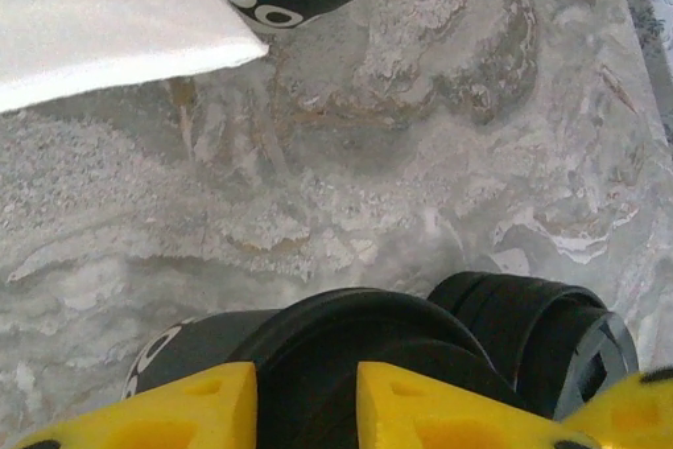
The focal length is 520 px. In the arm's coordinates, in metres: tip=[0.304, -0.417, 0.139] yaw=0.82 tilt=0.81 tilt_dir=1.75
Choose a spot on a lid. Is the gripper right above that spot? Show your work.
Lid: pixel (396, 334)
Going straight down, the gripper lands at: (304, 392)
Offset right in the picture ≈ 0.025 m
Offset up in the picture ≈ 0.008 m
Picture right, in the arm's axes = (cos(yaw), sin(yaw)) = (cos(0.82), sin(0.82)) = (0.682, 0.731)
Picture up, in the arm's axes = (-sin(yaw), cos(yaw)) = (-0.731, 0.682)
Move = offset right × picture right + offset up × picture up = 0.025 × (0.682, 0.731) + 0.008 × (-0.731, 0.682) = (0.011, 0.024) m
Target = tip + move = (0.304, -0.417) + (0.011, 0.024) = (0.315, -0.393) m
Length of the move = √(0.011² + 0.024²) = 0.026 m
Lined up (within 0.02 m)? 0.026 ≥ 0.02, so no
